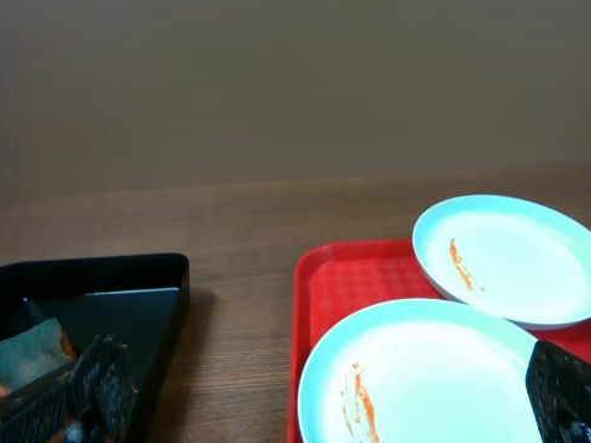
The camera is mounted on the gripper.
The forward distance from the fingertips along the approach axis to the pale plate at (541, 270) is 26 centimetres.
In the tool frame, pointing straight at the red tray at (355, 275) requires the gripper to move down.
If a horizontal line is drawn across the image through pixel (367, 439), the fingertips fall above it.
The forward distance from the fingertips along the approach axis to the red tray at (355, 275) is 27 centimetres.
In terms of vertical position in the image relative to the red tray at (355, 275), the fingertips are further down.
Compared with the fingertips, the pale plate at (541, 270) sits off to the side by 21 centimetres to the right.
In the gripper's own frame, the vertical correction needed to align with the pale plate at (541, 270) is 14 centimetres down.
